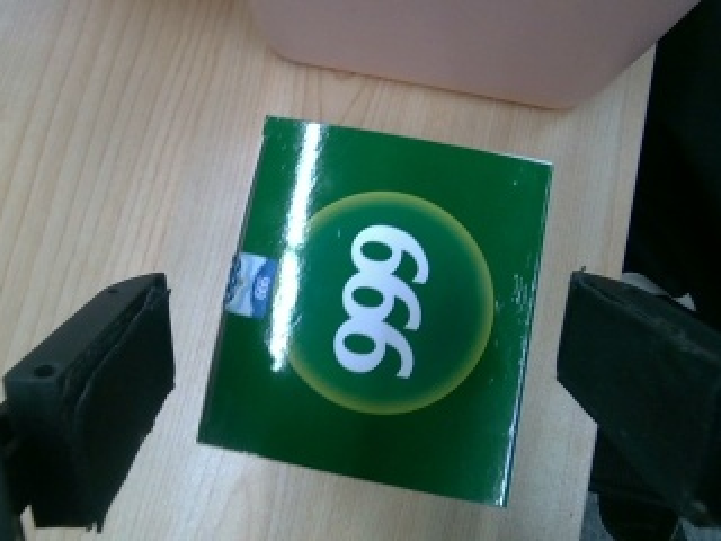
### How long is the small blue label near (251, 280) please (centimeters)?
1.6 centimeters

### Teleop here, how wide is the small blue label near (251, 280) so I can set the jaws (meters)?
0.010 meters

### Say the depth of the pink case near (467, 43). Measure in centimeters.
17.1 centimeters

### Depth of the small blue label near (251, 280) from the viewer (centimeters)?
12.3 centimeters

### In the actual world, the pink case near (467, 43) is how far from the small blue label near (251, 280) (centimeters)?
11.9 centimeters

